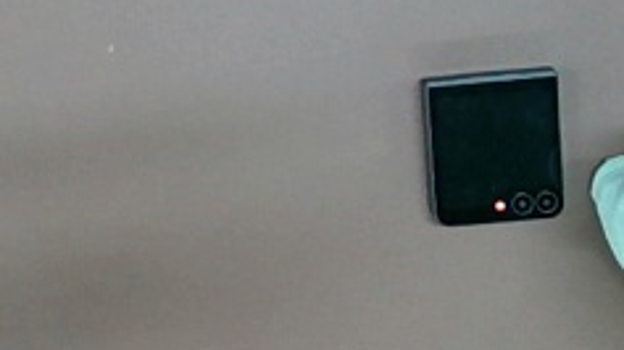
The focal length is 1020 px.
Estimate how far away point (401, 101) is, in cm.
57.1
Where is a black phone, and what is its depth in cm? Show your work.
Pixel: (491, 125)
Edges: (489, 74), (499, 221)
Size in the image = sqrt((499 - 489)^2 + (221 - 74)^2) = 147 px
Physical size: about 8.3 cm
Depth = focal length * physical size / size in the image = 1020 * 8.3 / 147 = 57.6 cm
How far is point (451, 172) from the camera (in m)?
0.566
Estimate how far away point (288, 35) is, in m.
0.571
